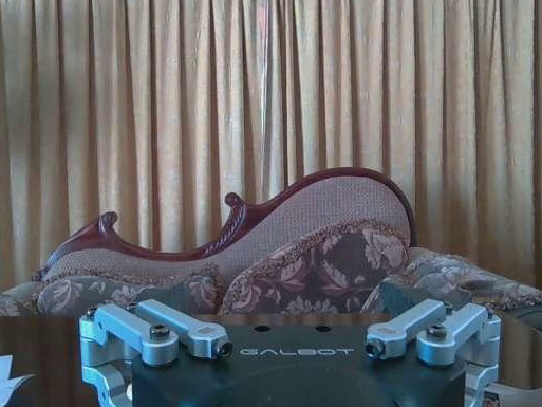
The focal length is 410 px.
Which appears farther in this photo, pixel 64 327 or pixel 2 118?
pixel 2 118

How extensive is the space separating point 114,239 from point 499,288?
59.15 inches

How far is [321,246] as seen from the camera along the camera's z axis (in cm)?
158.4

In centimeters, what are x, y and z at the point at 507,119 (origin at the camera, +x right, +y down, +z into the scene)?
(138.5, -49.0, 241.9)

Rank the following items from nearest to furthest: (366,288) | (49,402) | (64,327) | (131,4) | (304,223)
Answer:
(49,402)
(64,327)
(366,288)
(304,223)
(131,4)

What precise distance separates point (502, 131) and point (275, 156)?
1.34m

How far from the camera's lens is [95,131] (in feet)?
7.69

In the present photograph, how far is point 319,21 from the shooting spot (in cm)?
236.9

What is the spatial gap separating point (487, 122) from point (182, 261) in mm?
1906

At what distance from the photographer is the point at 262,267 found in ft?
5.25

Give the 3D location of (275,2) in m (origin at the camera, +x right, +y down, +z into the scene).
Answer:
(0.024, -1.149, 2.328)

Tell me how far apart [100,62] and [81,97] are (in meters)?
0.23

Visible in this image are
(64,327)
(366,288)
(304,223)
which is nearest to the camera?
(64,327)

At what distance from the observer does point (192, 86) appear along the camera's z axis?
233.2 centimetres

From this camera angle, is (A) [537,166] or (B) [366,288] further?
(A) [537,166]

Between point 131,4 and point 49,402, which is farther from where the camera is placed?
point 131,4

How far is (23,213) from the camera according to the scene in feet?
7.73

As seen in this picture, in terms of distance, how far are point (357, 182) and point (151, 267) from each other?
0.96 m

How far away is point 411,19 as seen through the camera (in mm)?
2369

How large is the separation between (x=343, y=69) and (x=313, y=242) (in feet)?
4.09

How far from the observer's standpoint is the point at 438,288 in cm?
110.1

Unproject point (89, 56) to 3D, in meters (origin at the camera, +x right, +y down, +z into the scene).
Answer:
(-1.041, -0.843, 2.314)

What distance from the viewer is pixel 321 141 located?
241.7 centimetres
